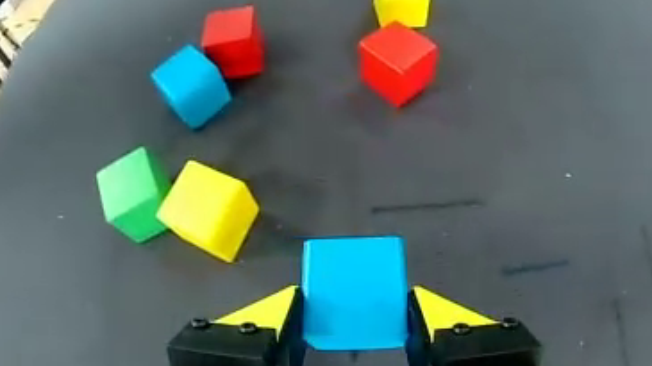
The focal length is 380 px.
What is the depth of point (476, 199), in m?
0.180
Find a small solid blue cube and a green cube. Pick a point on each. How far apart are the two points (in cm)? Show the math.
Small solid blue cube: pixel (354, 282), depth ~ 10.2 cm
Green cube: pixel (133, 184), depth ~ 14.8 cm
Difference across the image ~ 10.6 cm
Depth difference = 14.8 - 10.2 = 4.6 cm
Distance = sqrt(difference across the image**2 + depth difference**2) = sqrt(10.6**2 + 4.6**2) = 11.6 cm
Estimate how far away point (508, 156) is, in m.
0.193
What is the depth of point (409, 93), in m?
0.206
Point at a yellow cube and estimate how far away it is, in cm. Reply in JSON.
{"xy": [208, 207], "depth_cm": 14.4}
